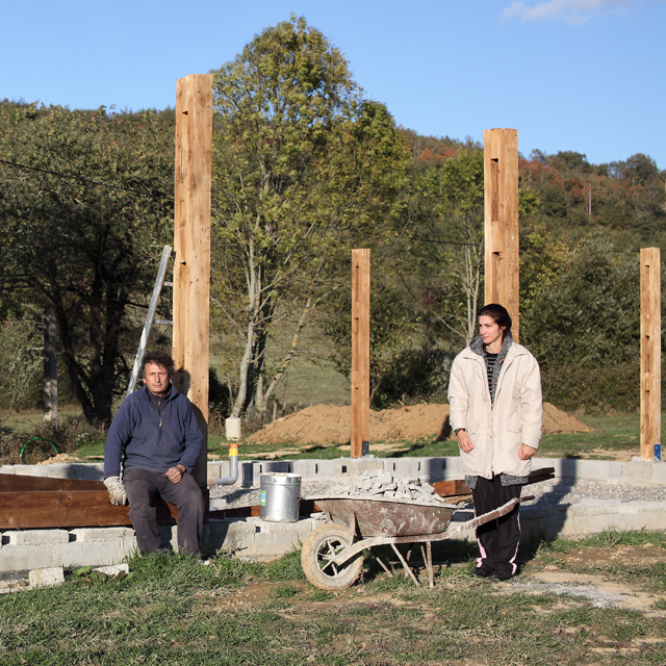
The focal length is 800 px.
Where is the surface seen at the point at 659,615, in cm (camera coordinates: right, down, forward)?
(174, 150, 423)

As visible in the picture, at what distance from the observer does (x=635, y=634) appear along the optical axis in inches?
152

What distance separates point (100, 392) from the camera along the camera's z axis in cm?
1886

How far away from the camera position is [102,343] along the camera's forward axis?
1886 cm

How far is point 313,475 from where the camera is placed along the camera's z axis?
34.0 feet

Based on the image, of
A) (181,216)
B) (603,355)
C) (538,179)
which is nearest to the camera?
(181,216)

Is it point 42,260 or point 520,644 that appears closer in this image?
point 520,644

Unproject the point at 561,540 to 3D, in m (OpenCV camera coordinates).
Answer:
(1.78, 1.62, 6.20)

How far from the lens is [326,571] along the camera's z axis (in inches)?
193

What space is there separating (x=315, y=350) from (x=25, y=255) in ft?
24.7

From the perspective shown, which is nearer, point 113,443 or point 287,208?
point 113,443

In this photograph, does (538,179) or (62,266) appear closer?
(62,266)

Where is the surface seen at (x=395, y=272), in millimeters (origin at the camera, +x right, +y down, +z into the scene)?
(1903, -1840, 24047)

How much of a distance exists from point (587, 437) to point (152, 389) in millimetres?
12447

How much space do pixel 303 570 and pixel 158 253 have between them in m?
14.2

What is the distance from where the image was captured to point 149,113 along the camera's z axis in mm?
19500

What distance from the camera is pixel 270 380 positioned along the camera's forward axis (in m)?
21.0

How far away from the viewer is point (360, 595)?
15.2ft

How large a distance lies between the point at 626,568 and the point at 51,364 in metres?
13.9

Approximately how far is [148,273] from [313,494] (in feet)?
36.0

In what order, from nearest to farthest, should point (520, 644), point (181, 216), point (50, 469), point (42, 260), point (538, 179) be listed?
point (520, 644) < point (181, 216) < point (50, 469) < point (42, 260) < point (538, 179)

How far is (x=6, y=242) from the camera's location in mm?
16750

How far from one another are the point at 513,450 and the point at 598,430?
46.1ft
